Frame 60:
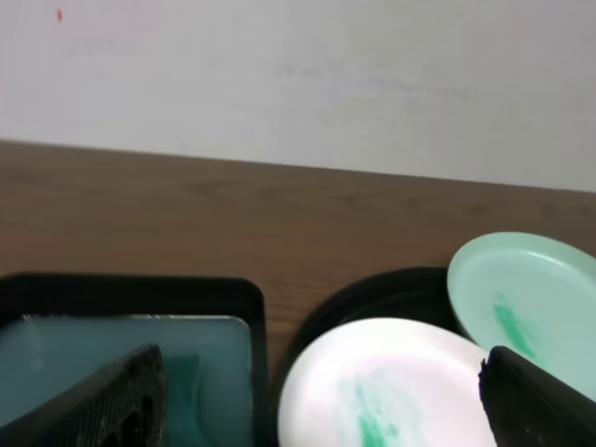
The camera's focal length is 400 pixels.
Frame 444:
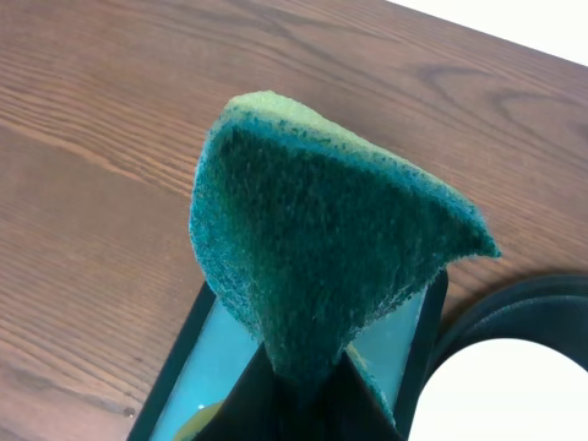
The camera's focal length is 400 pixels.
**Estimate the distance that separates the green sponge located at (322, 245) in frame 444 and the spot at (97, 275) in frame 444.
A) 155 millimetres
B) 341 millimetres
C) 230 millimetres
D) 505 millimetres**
B

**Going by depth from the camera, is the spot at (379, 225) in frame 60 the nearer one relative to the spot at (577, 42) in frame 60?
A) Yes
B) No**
A

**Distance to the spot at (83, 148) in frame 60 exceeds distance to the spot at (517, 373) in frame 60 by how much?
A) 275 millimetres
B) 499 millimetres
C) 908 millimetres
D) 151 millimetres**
B

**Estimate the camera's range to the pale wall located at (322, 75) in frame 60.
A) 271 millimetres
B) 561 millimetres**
B

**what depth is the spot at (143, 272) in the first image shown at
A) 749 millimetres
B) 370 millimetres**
B

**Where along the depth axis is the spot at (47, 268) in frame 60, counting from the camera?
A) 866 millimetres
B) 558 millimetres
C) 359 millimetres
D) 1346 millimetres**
C

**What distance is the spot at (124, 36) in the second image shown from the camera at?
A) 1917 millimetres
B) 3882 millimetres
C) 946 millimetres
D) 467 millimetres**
D

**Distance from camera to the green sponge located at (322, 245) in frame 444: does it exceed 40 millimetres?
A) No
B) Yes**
B

